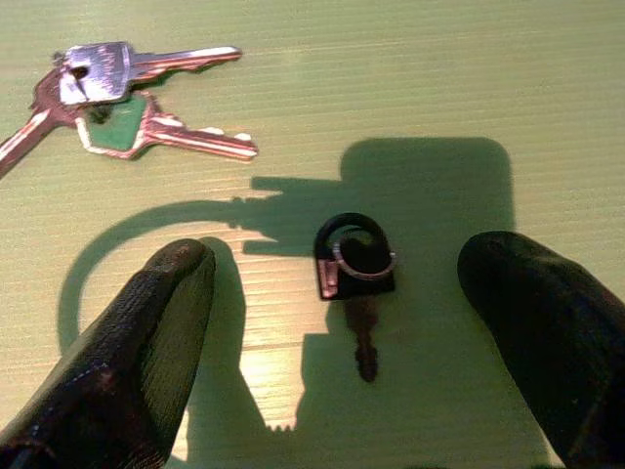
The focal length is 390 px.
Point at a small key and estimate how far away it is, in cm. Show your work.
Position in the image: (101, 72)
Edges: (59, 77), (231, 60)
Size in the image = sqrt((231 - 59)^2 + (77 - 60)^2) = 173 px
Physical size: about 4.9 cm
Distance = focal length * physical size / size in the image = 390 * 4.9 / 173 = 11.0 cm
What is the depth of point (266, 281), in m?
0.11
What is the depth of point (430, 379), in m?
0.10
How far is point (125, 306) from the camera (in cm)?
6.8
